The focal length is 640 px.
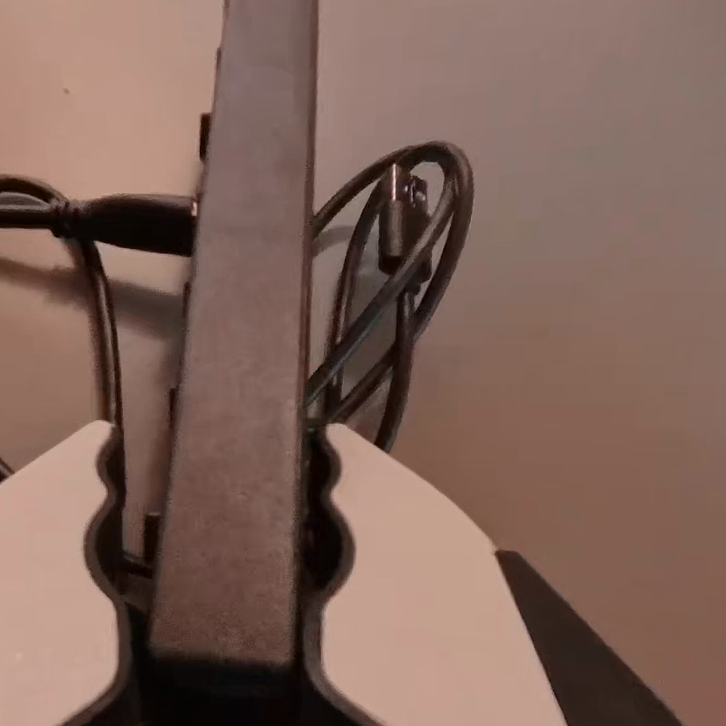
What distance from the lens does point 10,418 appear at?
0.467ft

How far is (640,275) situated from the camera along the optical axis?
246 mm

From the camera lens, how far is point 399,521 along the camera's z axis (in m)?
0.100

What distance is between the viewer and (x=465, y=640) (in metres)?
0.079

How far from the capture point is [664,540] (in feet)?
0.678

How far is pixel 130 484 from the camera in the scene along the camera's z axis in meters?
0.148

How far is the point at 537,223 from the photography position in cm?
23.7

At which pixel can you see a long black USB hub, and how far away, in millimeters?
[254, 288], 121 millimeters

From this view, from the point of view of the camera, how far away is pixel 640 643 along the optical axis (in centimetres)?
18.9
